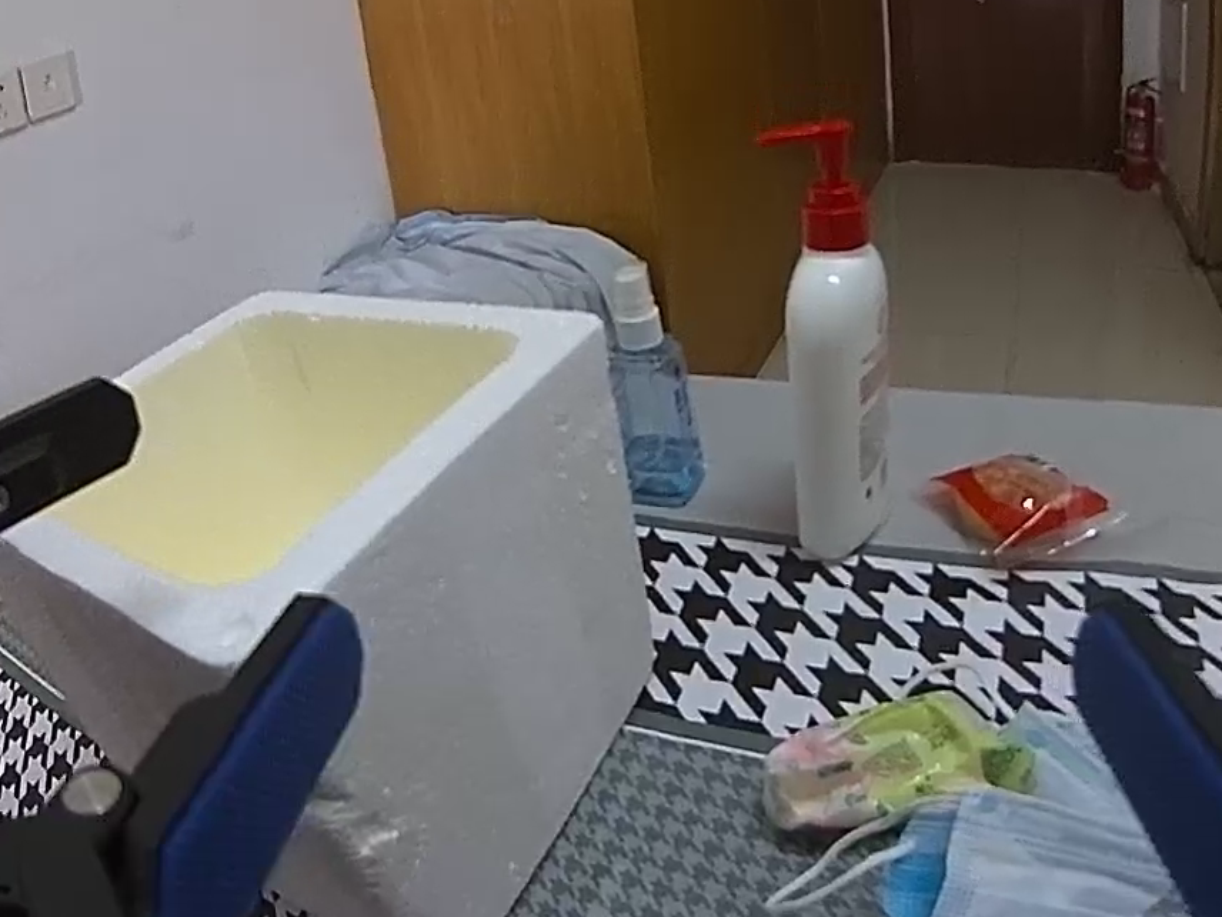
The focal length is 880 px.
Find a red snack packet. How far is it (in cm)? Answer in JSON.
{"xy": [1015, 497], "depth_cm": 39.1}
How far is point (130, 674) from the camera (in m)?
0.176
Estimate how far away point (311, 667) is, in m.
0.091
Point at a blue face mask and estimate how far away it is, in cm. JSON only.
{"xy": [1029, 876], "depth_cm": 19.5}
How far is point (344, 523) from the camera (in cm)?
18.8
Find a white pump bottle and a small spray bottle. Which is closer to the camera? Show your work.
White pump bottle: at (837, 369), depth ≈ 35.8 cm
Small spray bottle: at (651, 404), depth ≈ 43.7 cm
Depths: 35.8 < 43.7
Closer to the camera: white pump bottle
